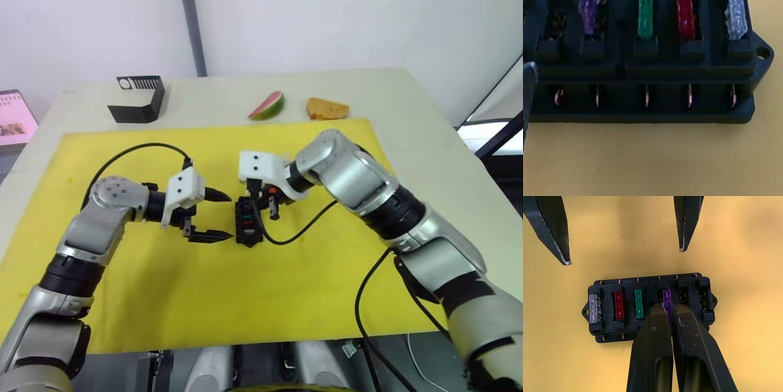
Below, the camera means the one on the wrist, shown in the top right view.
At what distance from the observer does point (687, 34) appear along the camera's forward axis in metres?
0.124

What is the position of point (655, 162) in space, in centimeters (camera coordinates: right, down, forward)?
(0.1, 2.2, 13.8)

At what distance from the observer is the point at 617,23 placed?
0.431 feet

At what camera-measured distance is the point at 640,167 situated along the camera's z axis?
13.7 cm

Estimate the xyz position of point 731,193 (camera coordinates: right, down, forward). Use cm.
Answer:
(2.5, 3.0, 13.2)

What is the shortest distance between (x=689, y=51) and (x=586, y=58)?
3.3 centimetres

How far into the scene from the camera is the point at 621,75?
0.128 meters

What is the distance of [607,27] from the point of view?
130mm

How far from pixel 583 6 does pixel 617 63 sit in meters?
0.021

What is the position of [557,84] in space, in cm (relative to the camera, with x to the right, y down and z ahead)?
(-3.2, -0.4, 13.2)

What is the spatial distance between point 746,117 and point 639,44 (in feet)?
0.151

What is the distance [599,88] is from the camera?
0.135 m

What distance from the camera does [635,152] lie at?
0.459 feet

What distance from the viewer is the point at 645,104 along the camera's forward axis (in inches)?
5.46

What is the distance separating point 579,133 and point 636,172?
25 mm

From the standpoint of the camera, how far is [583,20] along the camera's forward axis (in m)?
0.124
